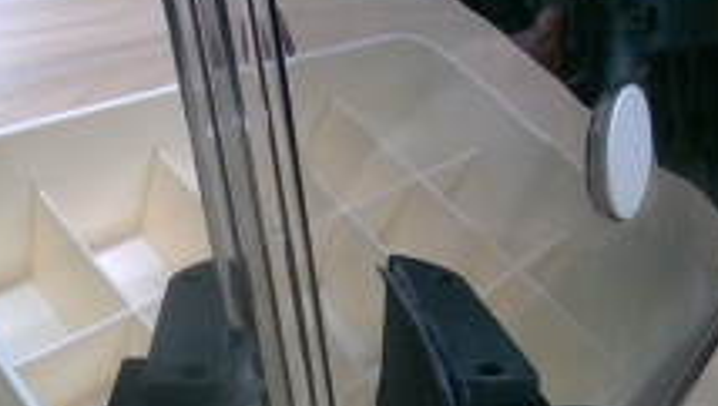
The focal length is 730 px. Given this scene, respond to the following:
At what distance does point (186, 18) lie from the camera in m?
0.077

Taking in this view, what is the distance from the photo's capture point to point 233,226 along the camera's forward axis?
8.3 centimetres

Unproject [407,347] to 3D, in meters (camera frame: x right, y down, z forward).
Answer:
(0.006, 0.018, 0.091)

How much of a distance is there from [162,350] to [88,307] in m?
0.191

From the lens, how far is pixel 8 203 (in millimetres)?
244

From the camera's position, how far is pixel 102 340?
0.748ft

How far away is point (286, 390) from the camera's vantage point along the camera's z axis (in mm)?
86

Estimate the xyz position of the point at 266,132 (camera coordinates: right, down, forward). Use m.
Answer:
(-0.011, -0.008, 0.082)

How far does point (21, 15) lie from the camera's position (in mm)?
393

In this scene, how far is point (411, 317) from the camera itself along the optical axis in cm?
9.2

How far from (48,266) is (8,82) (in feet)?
0.456

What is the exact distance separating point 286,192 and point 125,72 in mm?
348

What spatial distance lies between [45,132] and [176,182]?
0.064 metres

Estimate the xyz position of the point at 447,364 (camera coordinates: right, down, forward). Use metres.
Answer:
(0.010, 0.018, 0.081)

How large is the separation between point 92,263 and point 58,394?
46mm

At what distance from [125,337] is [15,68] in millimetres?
196

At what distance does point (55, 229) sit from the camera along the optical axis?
250mm

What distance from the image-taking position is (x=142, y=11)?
17.67 inches
